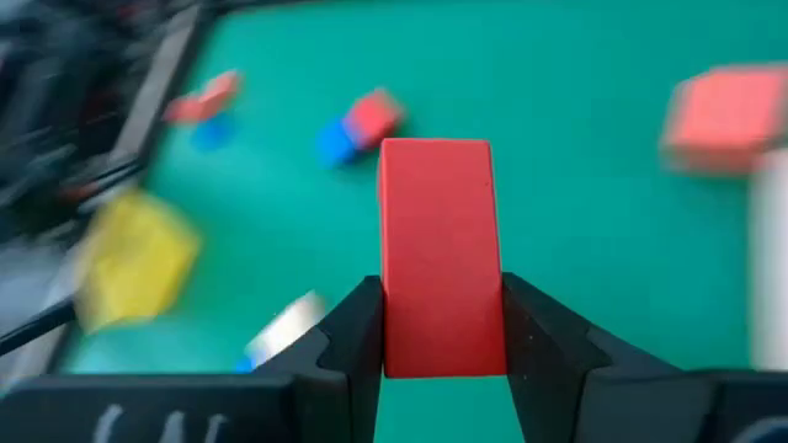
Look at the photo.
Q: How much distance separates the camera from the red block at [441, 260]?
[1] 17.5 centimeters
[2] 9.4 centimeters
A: [2]
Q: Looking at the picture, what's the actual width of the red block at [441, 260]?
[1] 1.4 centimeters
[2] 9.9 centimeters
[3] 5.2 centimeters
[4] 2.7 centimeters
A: [4]
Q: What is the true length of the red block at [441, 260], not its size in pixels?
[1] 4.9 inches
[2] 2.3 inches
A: [2]
